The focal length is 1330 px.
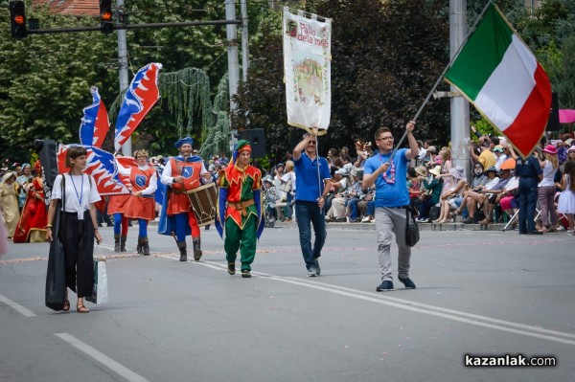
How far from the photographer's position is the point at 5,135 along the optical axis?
65.7 m

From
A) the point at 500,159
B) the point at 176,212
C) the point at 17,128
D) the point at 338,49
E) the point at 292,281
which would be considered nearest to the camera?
the point at 292,281

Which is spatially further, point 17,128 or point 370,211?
point 17,128

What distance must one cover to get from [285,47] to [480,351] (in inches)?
393

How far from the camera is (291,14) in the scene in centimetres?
1941

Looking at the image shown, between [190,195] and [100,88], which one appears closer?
[190,195]

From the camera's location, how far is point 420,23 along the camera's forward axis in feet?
128

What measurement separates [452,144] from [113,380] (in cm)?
2223

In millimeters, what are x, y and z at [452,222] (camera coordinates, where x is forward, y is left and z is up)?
(29734, -3684, -705)

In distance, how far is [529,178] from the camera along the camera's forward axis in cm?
2586

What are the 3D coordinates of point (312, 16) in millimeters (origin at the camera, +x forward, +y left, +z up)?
(19875, -378, 2598)

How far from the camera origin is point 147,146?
6669 centimetres

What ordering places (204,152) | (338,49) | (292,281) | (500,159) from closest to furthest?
1. (292,281)
2. (500,159)
3. (338,49)
4. (204,152)

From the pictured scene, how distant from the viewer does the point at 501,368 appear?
9.21m

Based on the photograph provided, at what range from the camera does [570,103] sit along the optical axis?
48.3m

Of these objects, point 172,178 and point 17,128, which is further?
point 17,128

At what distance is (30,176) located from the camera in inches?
1484

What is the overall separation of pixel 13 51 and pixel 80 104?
4.58m

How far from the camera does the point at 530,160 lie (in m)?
25.8

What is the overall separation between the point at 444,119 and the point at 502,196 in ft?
36.4

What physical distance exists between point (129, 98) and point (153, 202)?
84.0 inches

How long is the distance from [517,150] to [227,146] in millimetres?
39296

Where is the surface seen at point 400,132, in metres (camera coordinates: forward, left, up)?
(37.19, -3.14, 1.63)
